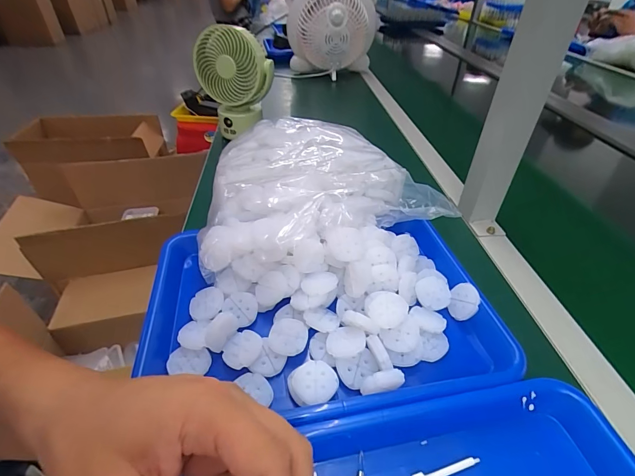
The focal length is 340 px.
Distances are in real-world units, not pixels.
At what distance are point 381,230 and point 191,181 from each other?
877 mm

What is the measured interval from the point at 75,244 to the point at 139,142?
1.556 ft

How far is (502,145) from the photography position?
0.434 metres

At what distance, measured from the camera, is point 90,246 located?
2.793 ft

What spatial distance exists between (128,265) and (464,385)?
0.893 meters

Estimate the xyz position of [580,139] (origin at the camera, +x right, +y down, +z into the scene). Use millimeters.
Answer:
(1403, -528, 1816)

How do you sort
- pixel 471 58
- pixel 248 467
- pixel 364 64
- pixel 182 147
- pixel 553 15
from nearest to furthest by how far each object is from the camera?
pixel 248 467, pixel 553 15, pixel 364 64, pixel 182 147, pixel 471 58

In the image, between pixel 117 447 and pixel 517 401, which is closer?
pixel 117 447

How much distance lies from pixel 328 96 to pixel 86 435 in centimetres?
94.3

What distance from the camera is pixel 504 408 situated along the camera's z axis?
270mm

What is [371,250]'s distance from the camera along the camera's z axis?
36.7 cm

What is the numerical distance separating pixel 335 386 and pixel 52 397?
19.2cm

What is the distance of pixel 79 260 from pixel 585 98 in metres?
2.168

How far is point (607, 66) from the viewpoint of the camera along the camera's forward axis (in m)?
1.317

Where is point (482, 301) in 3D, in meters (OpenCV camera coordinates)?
(0.165, 0.064, 0.343)

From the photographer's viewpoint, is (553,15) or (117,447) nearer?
(117,447)

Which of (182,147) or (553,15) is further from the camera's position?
(182,147)

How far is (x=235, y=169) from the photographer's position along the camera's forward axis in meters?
0.458

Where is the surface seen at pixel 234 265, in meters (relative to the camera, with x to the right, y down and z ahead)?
(-0.088, 0.029, 0.365)

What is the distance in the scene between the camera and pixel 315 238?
0.365 metres

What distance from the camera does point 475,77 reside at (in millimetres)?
2134

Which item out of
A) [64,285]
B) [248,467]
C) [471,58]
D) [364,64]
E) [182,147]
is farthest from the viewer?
[471,58]

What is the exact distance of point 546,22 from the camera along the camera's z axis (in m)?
0.347
